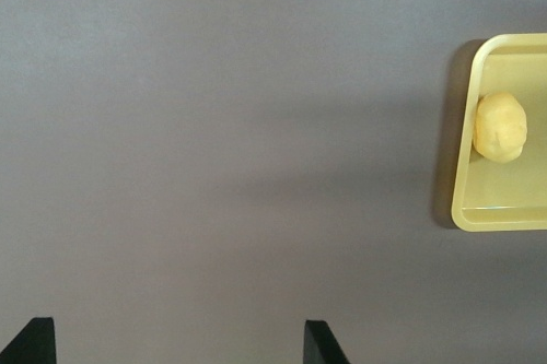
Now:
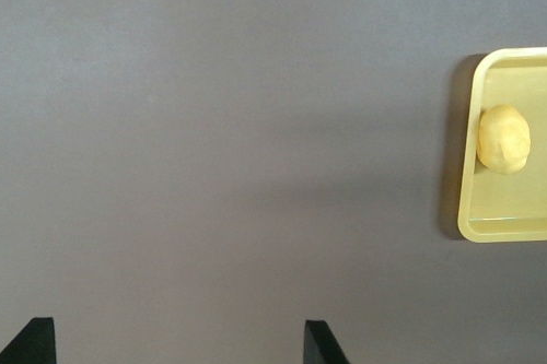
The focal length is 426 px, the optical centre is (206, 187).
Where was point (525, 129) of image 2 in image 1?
[522, 117]
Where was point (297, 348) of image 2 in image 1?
[287, 336]
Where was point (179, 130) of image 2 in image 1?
[170, 114]
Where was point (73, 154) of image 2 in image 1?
[59, 137]
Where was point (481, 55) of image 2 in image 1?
[481, 40]
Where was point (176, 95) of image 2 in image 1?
[167, 77]
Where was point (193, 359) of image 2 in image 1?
[182, 347]
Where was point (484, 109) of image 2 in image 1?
[481, 97]
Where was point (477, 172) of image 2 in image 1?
[472, 160]
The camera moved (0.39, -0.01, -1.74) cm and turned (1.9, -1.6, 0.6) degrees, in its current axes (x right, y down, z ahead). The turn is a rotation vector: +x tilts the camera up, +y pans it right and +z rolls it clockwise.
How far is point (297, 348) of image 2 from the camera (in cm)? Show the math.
Same point in image 1: (287, 336)
Lens distortion: small
With the camera's turn undone = (287, 336) rotated by (-1.9, 1.6, -0.6) degrees = (302, 352)
Shift in x = 302 − 297 = 5 px, too small to triangulate
Depth ≈ 65.3 cm
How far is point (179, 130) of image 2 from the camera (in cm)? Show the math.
Same point in image 1: (170, 114)
Lens distortion: small
With the camera's turn undone = (170, 114) rotated by (-1.9, 1.6, -0.6) degrees = (181, 129)
Shift in x = 181 − 179 = 2 px, too small to triangulate
Depth ≈ 58.4 cm
